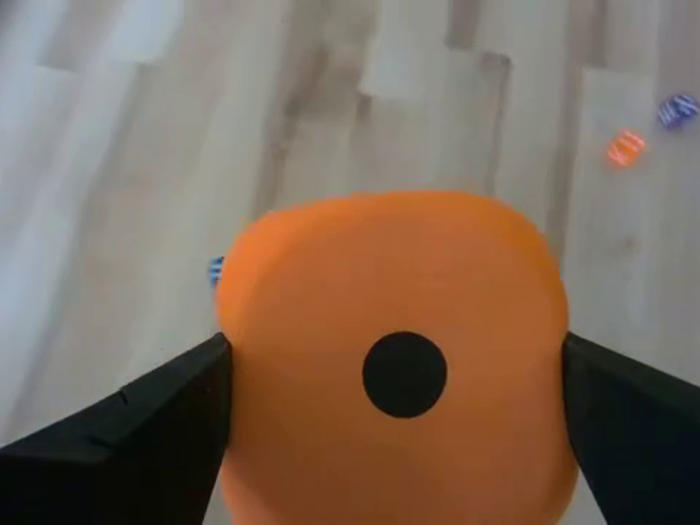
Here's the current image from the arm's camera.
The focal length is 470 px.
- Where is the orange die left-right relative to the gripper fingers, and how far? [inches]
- Right 5.6 inches
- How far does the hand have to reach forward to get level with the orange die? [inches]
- 6.8 inches
